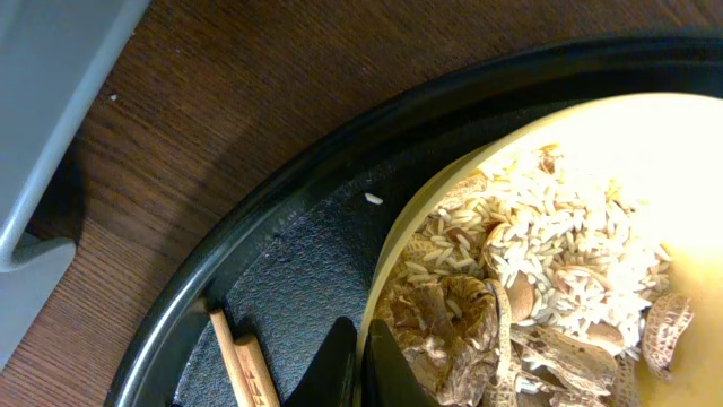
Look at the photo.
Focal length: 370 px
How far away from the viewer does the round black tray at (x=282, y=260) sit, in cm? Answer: approx. 12.2 cm
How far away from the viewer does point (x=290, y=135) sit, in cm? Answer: approx. 11.5 cm
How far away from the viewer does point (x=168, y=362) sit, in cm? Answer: approx. 12.3 cm
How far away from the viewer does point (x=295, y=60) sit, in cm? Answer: approx. 11.1 cm
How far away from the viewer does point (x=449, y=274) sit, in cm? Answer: approx. 10.5 cm
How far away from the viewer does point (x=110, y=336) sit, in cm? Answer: approx. 12.7 cm
